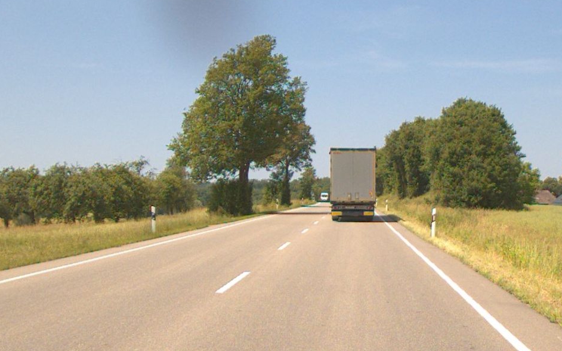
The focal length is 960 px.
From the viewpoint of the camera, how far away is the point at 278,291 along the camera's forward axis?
1548 cm

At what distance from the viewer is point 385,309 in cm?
1298

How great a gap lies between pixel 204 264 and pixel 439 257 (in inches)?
240

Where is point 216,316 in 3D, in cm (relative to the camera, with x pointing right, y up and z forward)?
(-81, -168, 1222)

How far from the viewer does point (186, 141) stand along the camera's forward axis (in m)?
75.5

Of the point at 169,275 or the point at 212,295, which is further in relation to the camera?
the point at 169,275

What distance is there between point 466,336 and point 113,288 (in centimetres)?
721

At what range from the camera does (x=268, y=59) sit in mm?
75747

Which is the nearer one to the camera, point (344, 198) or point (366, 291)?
point (366, 291)

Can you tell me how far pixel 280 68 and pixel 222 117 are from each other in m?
6.83

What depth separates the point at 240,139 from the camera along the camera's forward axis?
243 ft

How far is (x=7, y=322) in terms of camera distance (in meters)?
11.7

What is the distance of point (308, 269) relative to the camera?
19731mm

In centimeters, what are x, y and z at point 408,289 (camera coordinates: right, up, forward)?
(208, -179, 1567)

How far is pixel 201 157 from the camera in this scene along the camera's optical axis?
72.8 m

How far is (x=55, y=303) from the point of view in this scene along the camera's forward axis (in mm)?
13827

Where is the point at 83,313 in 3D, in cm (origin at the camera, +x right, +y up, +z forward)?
(-251, -168, 1259)

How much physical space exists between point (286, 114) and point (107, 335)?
6500 centimetres

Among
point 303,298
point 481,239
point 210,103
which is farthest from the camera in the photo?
point 210,103

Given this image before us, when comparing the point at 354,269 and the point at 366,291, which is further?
the point at 354,269

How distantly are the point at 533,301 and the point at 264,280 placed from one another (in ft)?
17.6

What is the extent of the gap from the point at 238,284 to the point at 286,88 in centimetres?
6363

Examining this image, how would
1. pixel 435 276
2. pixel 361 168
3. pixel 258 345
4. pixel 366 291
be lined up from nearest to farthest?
pixel 258 345
pixel 366 291
pixel 435 276
pixel 361 168
